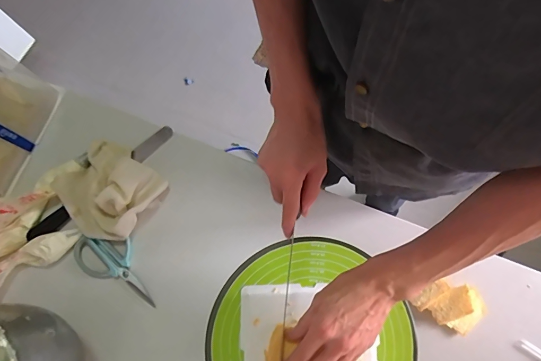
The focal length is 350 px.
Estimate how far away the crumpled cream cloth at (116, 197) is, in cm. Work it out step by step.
Edge pixels: (59, 172), (132, 232)
Real size ≈ 17.1 cm
Apparent size = √((132 − 59)² + (232 − 172)²) = 94 px
Depth = focal length × real size ÷ apparent size = 350 × 17.1 ÷ 94 = 63.7 cm
